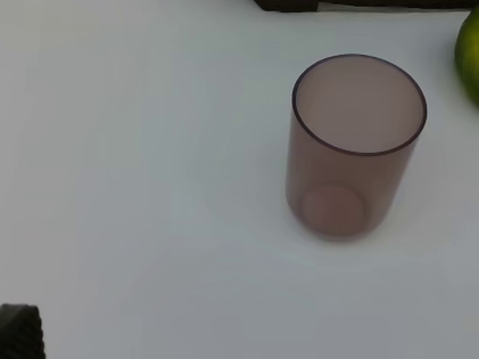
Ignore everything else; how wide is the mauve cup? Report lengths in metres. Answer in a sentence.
The mauve cup is approximately 0.062 metres in width.
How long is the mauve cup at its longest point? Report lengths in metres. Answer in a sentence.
Tip to tip, the mauve cup measures about 0.105 metres.
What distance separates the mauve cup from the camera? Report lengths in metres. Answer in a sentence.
The depth at the mauve cup is 0.369 metres.
